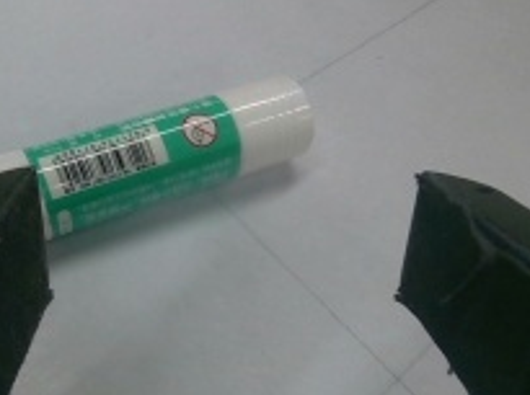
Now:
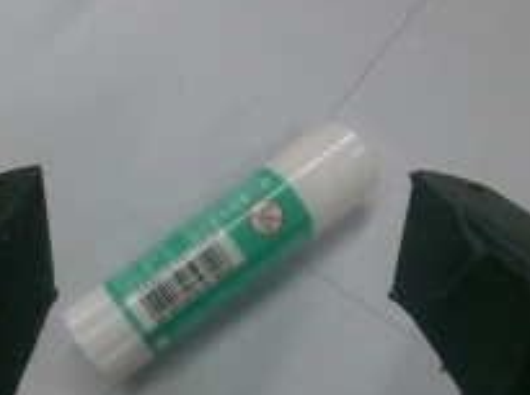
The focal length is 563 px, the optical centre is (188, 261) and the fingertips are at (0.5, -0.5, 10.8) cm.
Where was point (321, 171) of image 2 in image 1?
[263, 113]
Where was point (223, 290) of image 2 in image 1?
[140, 187]
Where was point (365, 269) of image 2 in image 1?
[286, 228]
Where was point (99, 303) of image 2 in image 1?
[11, 161]
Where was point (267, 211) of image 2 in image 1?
[202, 125]
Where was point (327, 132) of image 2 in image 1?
[278, 83]
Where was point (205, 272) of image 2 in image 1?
[127, 161]
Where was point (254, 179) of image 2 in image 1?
[199, 100]
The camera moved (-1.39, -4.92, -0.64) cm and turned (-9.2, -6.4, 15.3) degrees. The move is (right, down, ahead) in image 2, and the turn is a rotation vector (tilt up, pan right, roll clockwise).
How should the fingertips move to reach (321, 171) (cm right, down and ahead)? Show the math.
In image 1: (263, 113)
Lens distortion: small
Corrected for the turn = (263, 113) rotated by (9.2, 6.4, -15.3) degrees = (276, -16)
Disparity in y = -16 - 171 = -187 px
Pixels from centre = -16 - 261 = -277 px
Depth = (focal length × move down - pixels from centre × move ahead) / disparity = (563 × (-4.92) - (-277) × (-0.64)) / (-187) = (-2769.96 - 177.28) / (-187) = -2947.24 / (-187) = 15.8 cm
Right of the camera = (x - centre x) × depth / focal length = (321 - 188) × 15.8 / 563 = 3.7 cm
Down from the camera = (y - centre y) × depth / focal length = (171 - 261) × 15.8 / 563 = -2.5 cm
From the fingertips = (right, down, depth) - fingertips = (3.7, -2.5, 15.8) - (0.5, -0.5, 10.8) = (3.2, -2.0, 5.0) cm
Between the fingers? no
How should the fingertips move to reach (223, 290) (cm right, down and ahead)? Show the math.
In image 1: (140, 187)
Lens distortion: small
Corrected for the turn = (140, 187) rotated by (9.2, 6.4, -15.3) degrees = (171, 101)
Disparity in y = 101 - 290 = -189 px
Pixels from centre = 101 - 261 = -160 px
Depth = (focal length × move down - pixels from centre × move ahead) / disparity = (563 × (-4.92) - (-160) × (-0.64)) / (-189) = (-2769.96 - 102.4) / (-189) = -2872.36 / (-189) = 15.2 cm
Right of the camera = (x - centre x) × depth / focal length = (223 - 188) × 15.2 / 563 = 0.9 cm
Down from the camera = (y - centre y) × depth / focal length = (290 - 261) × 15.2 / 563 = 0.8 cm
From the fingertips = (right, down, depth) - fingertips = (0.9, 0.8, 15.2) - (0.5, -0.5, 10.8) = (0.4, 1.3, 4.4) cm
Between the fingers? no
